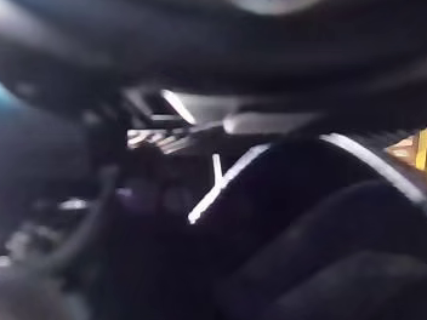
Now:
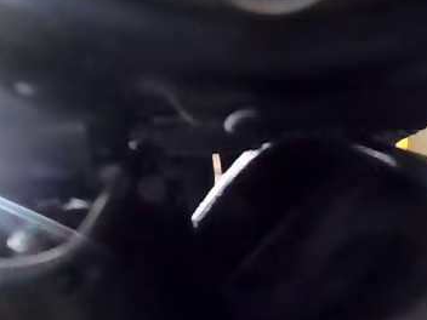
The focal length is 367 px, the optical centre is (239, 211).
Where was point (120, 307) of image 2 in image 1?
on the gripper
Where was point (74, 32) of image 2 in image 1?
on the gripper
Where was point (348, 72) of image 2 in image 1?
on the gripper
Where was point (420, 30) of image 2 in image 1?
on the gripper
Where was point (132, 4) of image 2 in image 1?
on the gripper
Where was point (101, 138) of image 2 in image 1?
on the gripper
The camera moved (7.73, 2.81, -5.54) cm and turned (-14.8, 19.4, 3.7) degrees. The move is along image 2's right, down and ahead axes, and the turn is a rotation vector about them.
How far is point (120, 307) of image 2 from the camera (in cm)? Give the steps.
Match in image 1: it moves with the camera, so can't triangulate
Depth ~ 5.5 cm
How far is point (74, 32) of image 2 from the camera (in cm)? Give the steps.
Match in image 1: it moves with the camera, so can't triangulate
Depth ~ 4.4 cm
